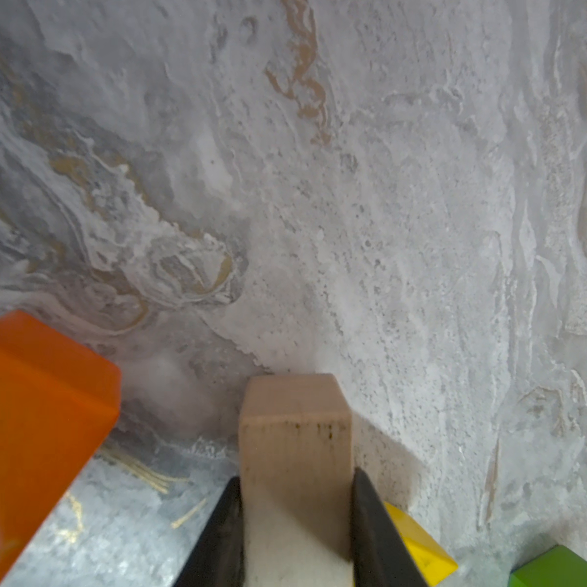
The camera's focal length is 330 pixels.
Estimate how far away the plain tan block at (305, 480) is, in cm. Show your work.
Real size: about 2.7 cm
Edges: (240, 482), (351, 480)
Apparent size = sqrt((351 - 240)^2 + (482 - 480)^2) = 111 px
Depth = focal length * real size / apparent size = 330 * 2.7 / 111 = 8.0 cm
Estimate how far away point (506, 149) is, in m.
0.148
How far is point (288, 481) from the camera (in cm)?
8.0
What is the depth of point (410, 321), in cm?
13.7
